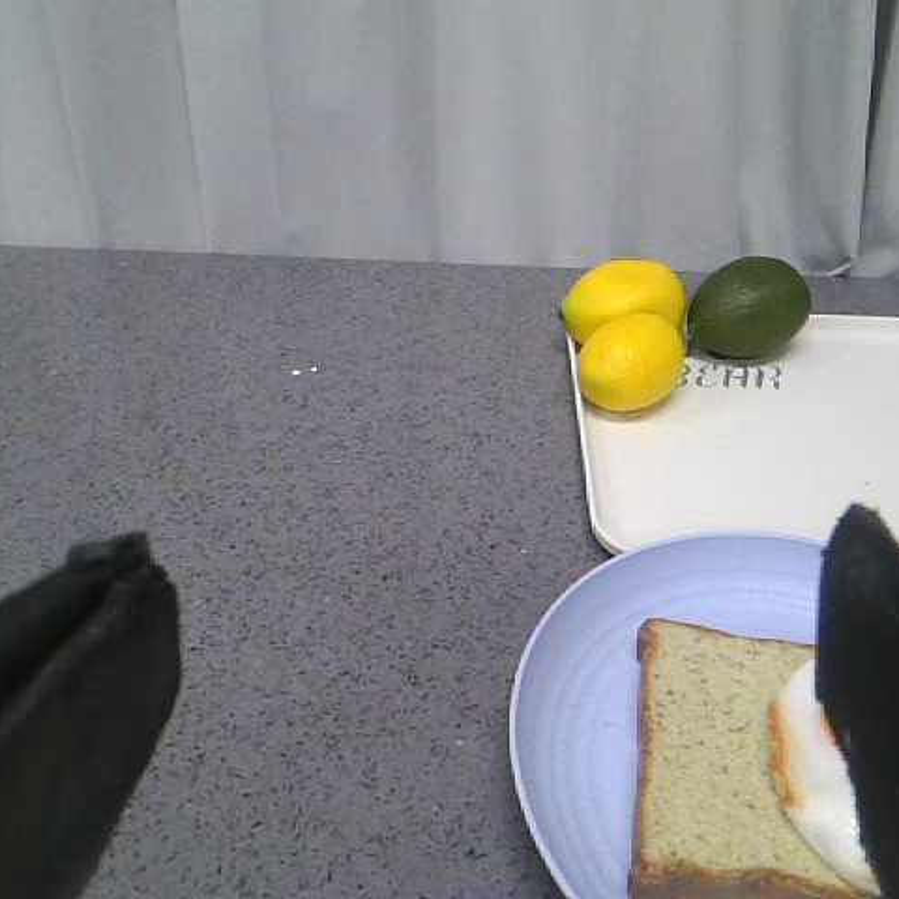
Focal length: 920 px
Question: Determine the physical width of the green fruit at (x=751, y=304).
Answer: 7.8 centimetres

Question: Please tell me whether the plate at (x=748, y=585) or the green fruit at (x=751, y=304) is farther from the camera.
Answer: the green fruit

